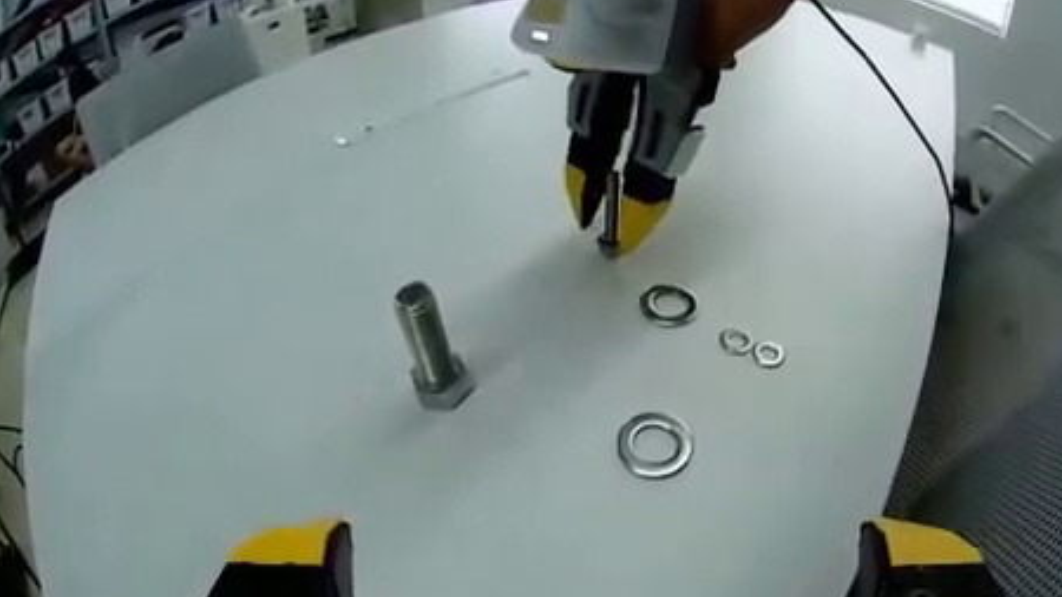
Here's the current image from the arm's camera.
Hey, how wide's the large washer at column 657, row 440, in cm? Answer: 3.7cm
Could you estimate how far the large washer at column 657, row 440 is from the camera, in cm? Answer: The large washer at column 657, row 440 sits about 23.7cm away.
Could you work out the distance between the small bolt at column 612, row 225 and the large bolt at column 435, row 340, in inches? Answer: Close to 6.0in.
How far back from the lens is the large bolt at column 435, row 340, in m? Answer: Its depth is about 0.225m.
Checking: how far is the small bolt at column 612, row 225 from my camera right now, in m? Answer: Somewhere near 0.328m.
